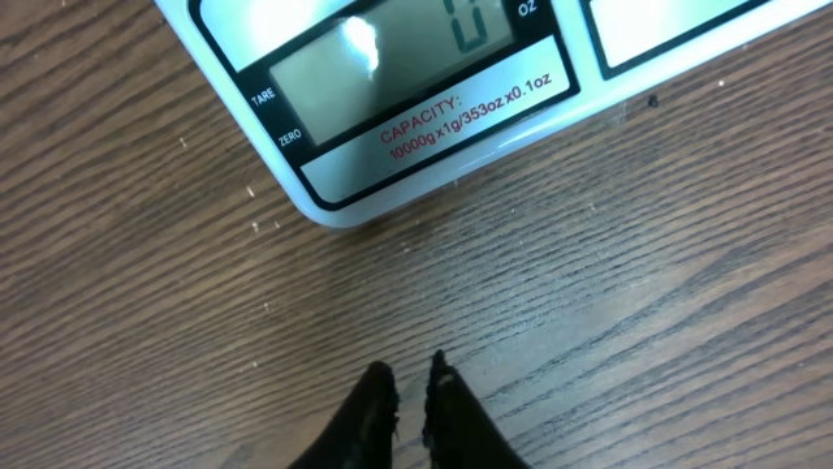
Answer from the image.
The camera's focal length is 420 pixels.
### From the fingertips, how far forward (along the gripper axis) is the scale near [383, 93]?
0.029 meters forward.

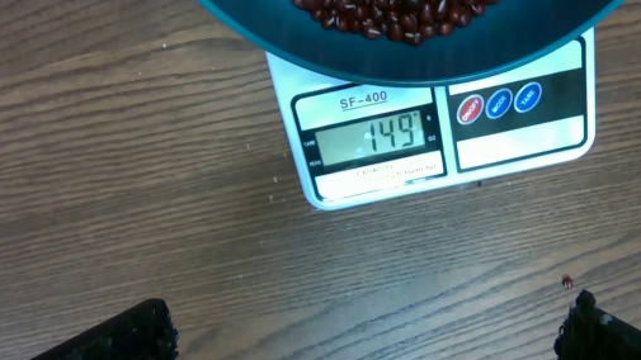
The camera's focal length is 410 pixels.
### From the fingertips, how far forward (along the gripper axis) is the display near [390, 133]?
0.123 meters forward.

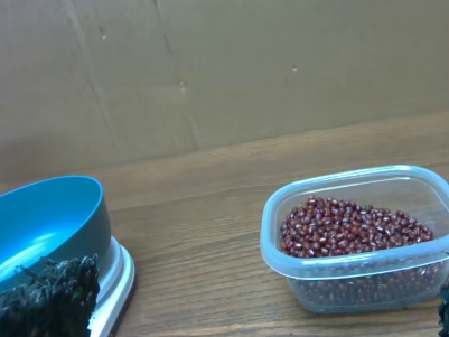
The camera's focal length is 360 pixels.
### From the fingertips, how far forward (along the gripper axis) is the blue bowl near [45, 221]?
0.249 meters forward.

